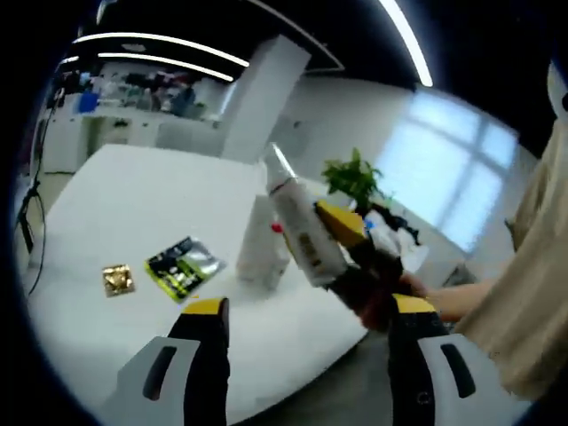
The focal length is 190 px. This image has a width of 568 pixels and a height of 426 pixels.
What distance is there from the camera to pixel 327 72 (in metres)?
2.777

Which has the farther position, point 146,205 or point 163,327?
point 146,205

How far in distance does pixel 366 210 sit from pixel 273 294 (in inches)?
33.55

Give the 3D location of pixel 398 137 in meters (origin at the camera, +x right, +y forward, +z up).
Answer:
(1.265, 2.077, 1.069)

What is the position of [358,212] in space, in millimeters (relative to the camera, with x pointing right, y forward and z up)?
(337, 1110, 37)

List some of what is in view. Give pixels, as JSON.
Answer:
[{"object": "tabletop", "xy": [115, 204]}]

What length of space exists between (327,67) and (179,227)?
3.702m

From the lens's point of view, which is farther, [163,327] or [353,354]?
[353,354]

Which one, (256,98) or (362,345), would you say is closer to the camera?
(362,345)

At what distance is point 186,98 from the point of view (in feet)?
8.775

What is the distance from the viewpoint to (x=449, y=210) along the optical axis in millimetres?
1705

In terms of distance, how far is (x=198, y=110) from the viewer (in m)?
2.769

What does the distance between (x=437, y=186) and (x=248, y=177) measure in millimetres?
2059

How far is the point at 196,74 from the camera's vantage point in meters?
3.373

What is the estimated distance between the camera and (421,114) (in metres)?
1.835

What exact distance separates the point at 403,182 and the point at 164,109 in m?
4.629

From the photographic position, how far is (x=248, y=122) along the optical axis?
8.159ft

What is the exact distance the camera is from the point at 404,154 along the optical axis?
80.75 inches
